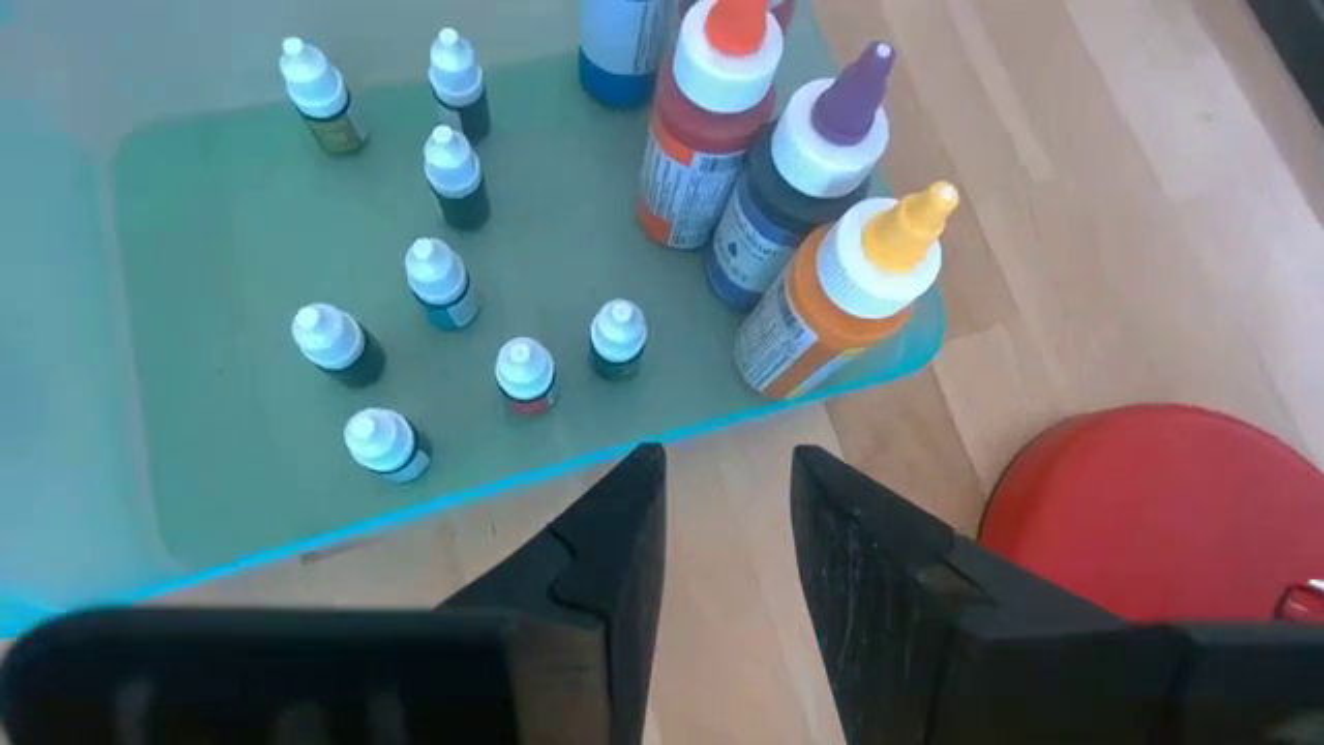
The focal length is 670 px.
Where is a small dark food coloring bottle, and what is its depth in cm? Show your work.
Pixel: (338, 344)
Endpoints: (318, 364), (359, 323)
Size in the image = sqrt((359 - 318)^2 + (364 - 323)^2) = 58 px
Actual size: about 1.7 cm
Distance = focal length * actual size / size in the image = 670 * 1.7 / 58 = 19.6 cm
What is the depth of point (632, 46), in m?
0.237
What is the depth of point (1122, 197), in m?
0.293
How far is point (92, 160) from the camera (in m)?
0.241
